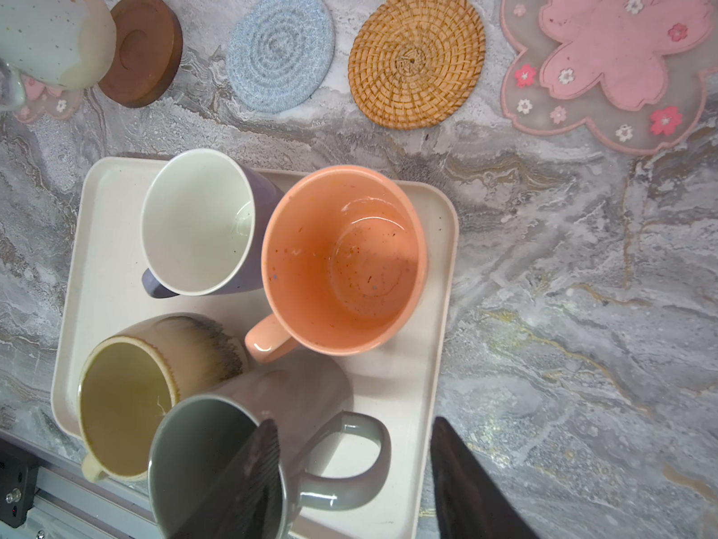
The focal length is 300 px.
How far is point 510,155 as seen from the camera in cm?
22.5

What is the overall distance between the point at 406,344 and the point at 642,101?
22.3 cm

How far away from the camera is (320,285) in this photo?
22.4 centimetres

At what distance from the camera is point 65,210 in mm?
337

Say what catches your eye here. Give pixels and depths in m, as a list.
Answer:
- brown wooden disc (142,56): 0.303 m
- woven rattan disc (415,63): 0.239 m
- blue-grey crocheted round (280,53): 0.267 m

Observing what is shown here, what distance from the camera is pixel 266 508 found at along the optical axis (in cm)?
8.3

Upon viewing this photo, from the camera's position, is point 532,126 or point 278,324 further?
point 532,126

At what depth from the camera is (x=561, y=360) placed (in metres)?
0.213

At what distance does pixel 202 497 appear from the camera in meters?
0.176

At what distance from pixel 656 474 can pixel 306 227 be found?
0.871 ft

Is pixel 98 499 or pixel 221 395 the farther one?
pixel 98 499

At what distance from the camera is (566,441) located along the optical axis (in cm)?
21.1

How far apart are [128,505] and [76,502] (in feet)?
0.235

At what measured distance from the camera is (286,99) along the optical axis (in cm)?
26.5

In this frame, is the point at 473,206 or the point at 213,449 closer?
the point at 213,449

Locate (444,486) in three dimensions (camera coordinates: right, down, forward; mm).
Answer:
(22, 53, 81)

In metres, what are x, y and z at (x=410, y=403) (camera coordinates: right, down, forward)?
(0.039, 0.095, 0.235)

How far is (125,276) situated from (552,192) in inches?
15.54
